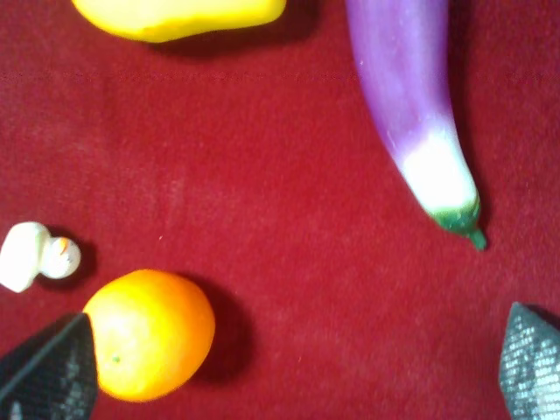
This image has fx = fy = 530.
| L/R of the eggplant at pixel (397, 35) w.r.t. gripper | Right. |
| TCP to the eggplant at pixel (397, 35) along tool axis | 0.165 m. |
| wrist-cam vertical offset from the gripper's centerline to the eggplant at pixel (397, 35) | Up 0.052 m. |
